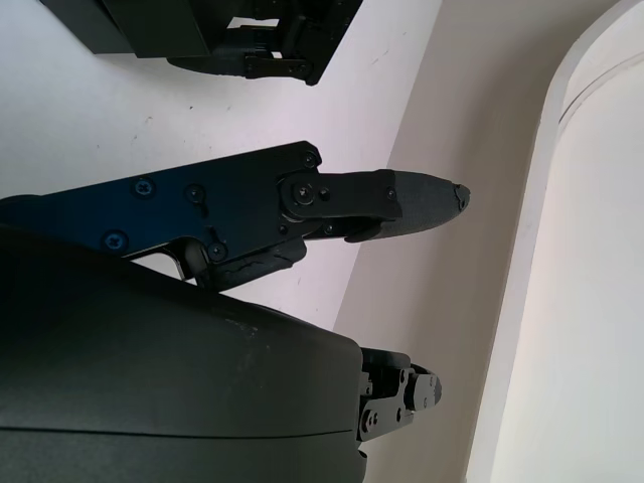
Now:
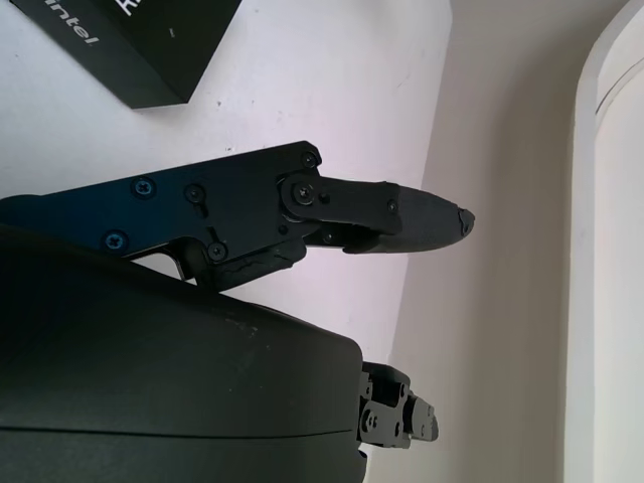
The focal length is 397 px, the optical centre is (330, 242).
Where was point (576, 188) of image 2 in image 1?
[530, 183]
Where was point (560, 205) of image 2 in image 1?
[515, 197]
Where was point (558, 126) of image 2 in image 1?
[527, 120]
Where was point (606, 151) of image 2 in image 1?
[565, 151]
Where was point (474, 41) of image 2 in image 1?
[463, 23]
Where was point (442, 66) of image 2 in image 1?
[428, 43]
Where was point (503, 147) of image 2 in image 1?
[473, 133]
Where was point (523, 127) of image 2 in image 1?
[495, 116]
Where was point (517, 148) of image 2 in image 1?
[485, 136]
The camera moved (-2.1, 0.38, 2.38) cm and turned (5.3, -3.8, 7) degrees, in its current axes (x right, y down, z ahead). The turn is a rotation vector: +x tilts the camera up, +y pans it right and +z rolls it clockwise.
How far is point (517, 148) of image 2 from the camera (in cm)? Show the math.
Same point in image 1: (485, 136)
Lens distortion: small
With the camera's turn undone = (485, 136) rotated by (-5.3, 3.8, -7) degrees = (500, 152)
Parallax in x = 500 - 517 = -17 px
Pixels from centre = 500 - 330 = 170 px
Depth = (focal length * move right - pixels from centre * move ahead) / parallax = (397 * (-2.1) - 170 * 2.38) / (-17) = (-833.7 - 404.6) / (-17) = -1238.3 / (-17) = 72.8 cm
